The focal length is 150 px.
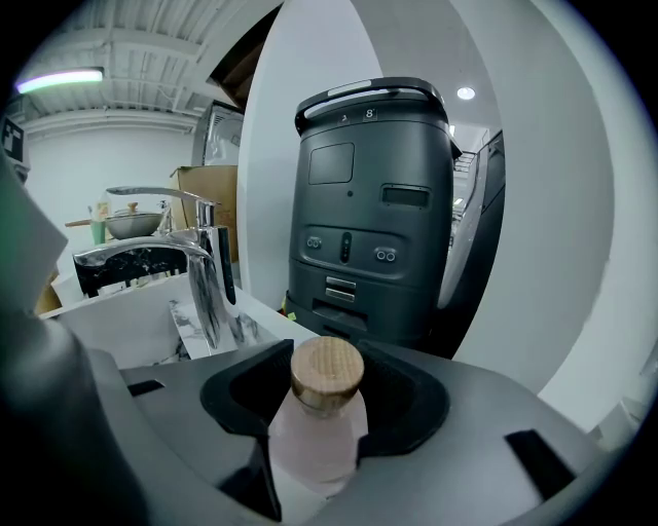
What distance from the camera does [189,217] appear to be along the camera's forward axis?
1.654 feet

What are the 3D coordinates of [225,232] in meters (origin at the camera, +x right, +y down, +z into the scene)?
(-0.094, -0.028, 0.129)

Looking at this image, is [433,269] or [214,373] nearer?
[214,373]

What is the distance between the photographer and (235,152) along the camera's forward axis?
1.141 meters

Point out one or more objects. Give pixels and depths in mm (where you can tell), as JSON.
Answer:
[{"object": "tall black machine", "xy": [370, 205], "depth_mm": 401}, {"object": "pale pink bottle", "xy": [316, 437]}]

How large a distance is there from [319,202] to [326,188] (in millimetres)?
51

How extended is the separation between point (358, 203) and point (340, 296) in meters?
0.290

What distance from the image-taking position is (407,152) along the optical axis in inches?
12.94

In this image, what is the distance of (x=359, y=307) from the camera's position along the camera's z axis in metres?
0.474

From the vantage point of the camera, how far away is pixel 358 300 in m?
0.471

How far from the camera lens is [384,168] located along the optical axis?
364 mm

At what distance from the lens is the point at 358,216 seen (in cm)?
42.2

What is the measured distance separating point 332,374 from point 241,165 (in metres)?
0.773

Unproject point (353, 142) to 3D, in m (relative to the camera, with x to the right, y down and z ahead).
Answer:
(0.076, -0.350, 0.383)

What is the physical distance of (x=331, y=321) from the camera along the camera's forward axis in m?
0.542

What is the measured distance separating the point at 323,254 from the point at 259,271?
14.65 inches

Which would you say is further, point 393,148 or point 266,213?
point 266,213

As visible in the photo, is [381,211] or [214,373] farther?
[381,211]
